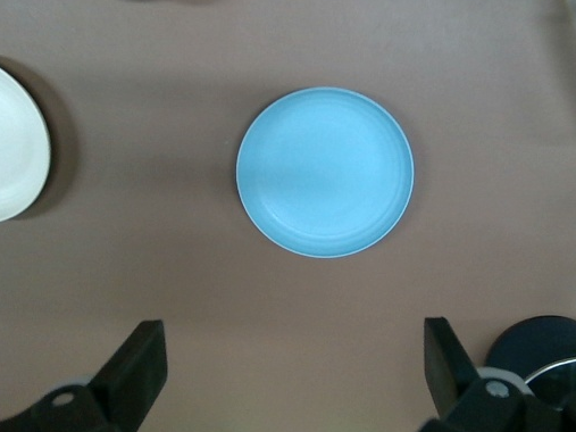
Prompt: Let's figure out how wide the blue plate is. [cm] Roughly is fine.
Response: 20

